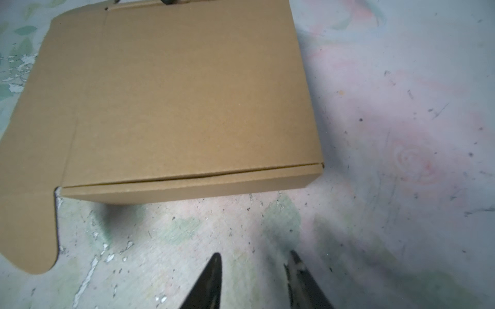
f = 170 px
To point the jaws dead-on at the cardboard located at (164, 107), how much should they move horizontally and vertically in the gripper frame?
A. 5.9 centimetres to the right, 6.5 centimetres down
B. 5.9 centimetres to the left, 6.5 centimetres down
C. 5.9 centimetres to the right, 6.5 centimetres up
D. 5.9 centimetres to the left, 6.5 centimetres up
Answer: D
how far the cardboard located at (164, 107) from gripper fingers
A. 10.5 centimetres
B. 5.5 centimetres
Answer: A
